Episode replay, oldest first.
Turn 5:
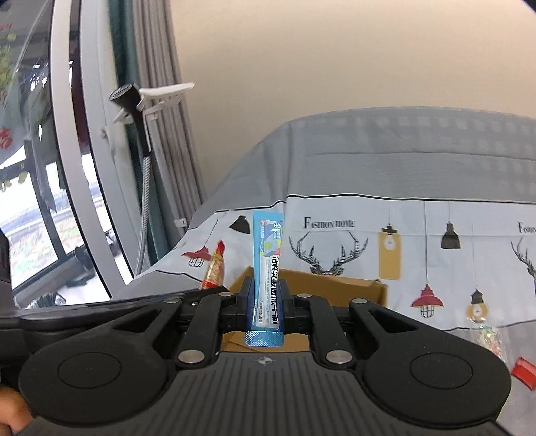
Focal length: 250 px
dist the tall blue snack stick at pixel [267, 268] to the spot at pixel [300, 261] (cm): 48.3
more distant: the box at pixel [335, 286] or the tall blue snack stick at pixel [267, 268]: box
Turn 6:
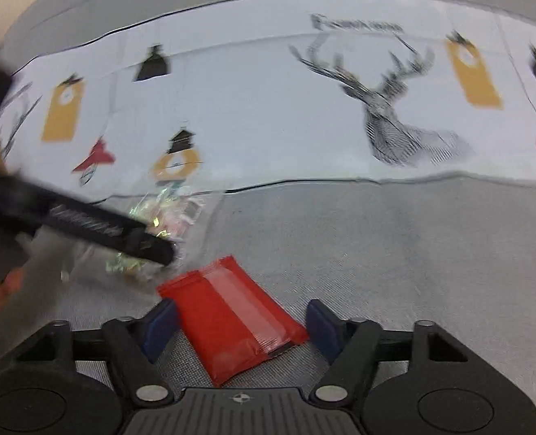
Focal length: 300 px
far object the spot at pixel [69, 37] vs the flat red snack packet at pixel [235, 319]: spot at pixel [69, 37]
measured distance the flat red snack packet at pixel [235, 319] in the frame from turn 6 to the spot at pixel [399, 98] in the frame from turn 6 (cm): 30.8
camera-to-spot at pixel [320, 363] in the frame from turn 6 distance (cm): 13.3
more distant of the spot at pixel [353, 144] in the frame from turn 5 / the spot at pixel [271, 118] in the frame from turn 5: spot at pixel [271, 118] in the frame from turn 5
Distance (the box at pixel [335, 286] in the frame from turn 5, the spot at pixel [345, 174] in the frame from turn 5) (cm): 30.8
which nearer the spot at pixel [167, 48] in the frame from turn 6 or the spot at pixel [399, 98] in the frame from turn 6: spot at pixel [399, 98] in the frame from turn 6
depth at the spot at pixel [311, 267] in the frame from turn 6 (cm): 19.3
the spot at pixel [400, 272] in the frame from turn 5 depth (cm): 52.2
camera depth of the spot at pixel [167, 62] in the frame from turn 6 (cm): 38.3
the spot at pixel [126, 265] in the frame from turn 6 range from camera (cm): 20.1
